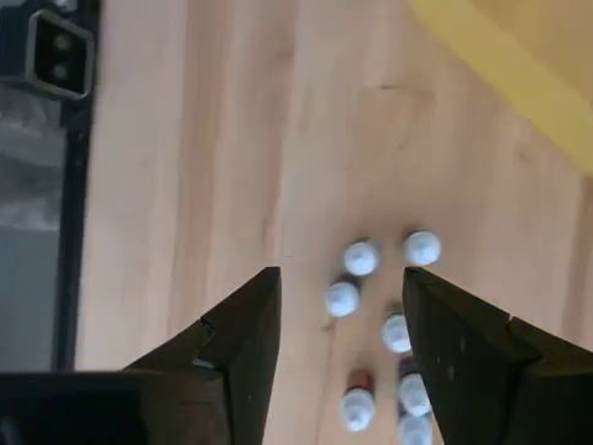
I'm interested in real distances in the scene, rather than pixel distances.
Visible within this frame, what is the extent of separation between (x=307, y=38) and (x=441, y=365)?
8.76 inches

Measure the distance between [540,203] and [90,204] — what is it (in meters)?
0.29

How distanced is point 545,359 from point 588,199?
209 millimetres

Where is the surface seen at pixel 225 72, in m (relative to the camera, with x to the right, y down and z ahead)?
(-0.046, -0.099, 0.264)

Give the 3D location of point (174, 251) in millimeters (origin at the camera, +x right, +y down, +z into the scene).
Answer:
(-83, 20, 277)

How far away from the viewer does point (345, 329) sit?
255mm

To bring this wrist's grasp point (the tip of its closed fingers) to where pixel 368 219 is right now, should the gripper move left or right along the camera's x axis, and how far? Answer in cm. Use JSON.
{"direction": "right", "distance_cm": 3.1}

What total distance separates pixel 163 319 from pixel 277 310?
21.2 centimetres

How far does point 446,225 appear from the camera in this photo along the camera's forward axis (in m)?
0.24

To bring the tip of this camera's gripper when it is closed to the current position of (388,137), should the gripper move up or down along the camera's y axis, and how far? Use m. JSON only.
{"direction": "up", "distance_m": 0.070}

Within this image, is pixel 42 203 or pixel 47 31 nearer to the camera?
pixel 47 31

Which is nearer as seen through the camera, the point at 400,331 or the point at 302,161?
the point at 400,331

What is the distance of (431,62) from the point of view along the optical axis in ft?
0.78

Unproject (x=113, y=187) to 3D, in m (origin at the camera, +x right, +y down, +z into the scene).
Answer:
(-0.128, -0.025, 0.285)

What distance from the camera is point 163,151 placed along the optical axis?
27.6cm

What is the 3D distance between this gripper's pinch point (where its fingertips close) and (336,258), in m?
0.15

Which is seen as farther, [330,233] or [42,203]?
[42,203]

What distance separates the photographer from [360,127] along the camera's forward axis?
24.7 centimetres

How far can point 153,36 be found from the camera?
0.898 feet

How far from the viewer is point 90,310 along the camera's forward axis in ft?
0.96

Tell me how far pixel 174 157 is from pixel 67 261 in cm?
11.2

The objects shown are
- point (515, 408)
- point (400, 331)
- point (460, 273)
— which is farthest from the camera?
point (460, 273)

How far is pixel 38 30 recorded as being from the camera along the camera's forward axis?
0.776ft

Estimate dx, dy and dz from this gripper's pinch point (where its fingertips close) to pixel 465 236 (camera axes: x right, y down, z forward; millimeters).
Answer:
(87, -9, 128)

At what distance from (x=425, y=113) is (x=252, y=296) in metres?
0.19

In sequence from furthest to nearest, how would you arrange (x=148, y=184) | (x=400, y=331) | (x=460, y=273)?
(x=148, y=184)
(x=460, y=273)
(x=400, y=331)

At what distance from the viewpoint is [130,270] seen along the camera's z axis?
0.28 meters
